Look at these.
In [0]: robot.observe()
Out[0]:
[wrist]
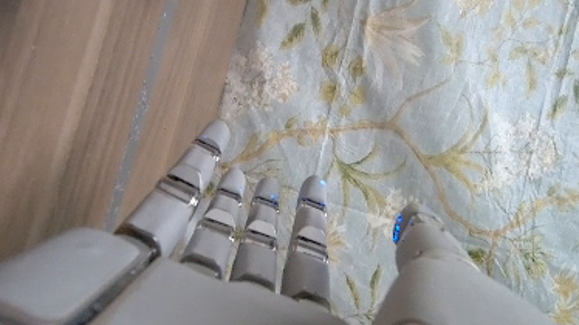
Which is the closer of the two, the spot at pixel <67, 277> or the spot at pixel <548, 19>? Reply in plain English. Looking at the spot at pixel <67, 277> and the spot at pixel <548, 19>, what sits nearer the lens is the spot at pixel <67, 277>.
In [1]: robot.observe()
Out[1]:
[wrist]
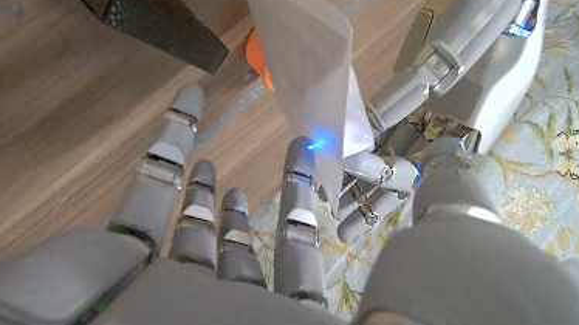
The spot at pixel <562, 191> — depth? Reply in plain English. The camera sees the spot at pixel <562, 191> at a depth of 57.4 centimetres.
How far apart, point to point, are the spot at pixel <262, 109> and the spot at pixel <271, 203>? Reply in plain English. The spot at pixel <262, 109> and the spot at pixel <271, 203> sit about 22.9 centimetres from each other.
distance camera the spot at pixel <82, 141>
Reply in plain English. The camera depth at the spot at pixel <82, 141> is 28.8 centimetres.
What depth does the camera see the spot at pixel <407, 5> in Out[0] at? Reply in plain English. Seen from the camera, the spot at pixel <407, 5> in Out[0] lies at a depth of 54.0 centimetres.
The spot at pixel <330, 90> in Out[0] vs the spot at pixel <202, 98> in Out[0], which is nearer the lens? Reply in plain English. Comparing the spot at pixel <330, 90> in Out[0] and the spot at pixel <202, 98> in Out[0], the smaller distance from the camera belongs to the spot at pixel <202, 98> in Out[0].
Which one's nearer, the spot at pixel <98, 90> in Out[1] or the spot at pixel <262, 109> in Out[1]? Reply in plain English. In the depth comparison of the spot at pixel <98, 90> in Out[1] and the spot at pixel <262, 109> in Out[1], the closer one is the spot at pixel <98, 90> in Out[1].
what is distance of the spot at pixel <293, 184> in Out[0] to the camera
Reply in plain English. In camera coordinates, the spot at pixel <293, 184> in Out[0] has a depth of 52.9 centimetres.
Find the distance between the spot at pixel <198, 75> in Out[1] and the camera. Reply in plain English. The camera depth at the spot at pixel <198, 75> in Out[1] is 34.1 centimetres.
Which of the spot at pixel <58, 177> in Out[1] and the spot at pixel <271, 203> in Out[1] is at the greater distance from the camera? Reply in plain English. Of the spot at pixel <58, 177> in Out[1] and the spot at pixel <271, 203> in Out[1], the one sitting further away is the spot at pixel <271, 203> in Out[1].
